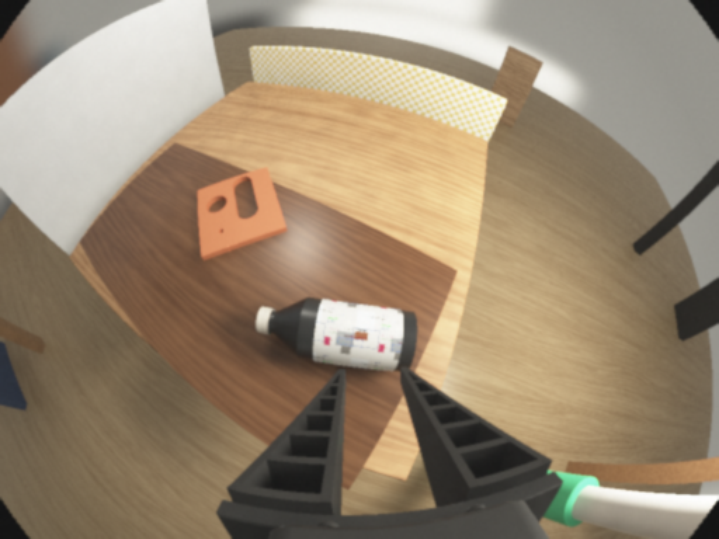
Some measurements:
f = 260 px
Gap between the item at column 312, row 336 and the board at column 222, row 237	122 millimeters
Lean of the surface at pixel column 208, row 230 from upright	90°
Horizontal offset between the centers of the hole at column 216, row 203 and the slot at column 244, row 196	51 millimeters
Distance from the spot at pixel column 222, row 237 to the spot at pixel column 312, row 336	222 millimeters
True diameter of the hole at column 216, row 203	38 millimeters
